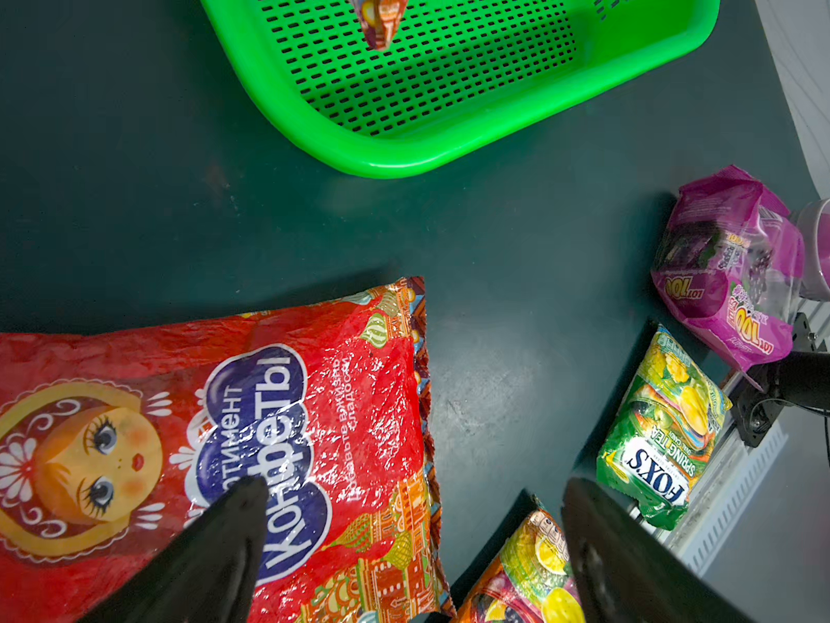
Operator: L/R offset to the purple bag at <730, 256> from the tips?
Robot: 28.3 cm to the right
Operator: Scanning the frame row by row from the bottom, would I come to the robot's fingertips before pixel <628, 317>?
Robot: yes
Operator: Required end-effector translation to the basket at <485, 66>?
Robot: 5.8 cm to the right, 12.2 cm up, 28.5 cm forward
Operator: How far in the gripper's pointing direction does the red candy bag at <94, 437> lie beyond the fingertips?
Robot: 4.8 cm
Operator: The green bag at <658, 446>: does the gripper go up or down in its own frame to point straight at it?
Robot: down
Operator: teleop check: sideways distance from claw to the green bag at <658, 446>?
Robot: 22.5 cm to the right
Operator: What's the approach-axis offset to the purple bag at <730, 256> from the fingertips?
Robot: 23.5 cm
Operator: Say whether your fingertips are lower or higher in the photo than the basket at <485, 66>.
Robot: lower
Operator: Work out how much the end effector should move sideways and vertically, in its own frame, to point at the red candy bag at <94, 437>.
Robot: 14.1 cm to the left, 3.0 cm down
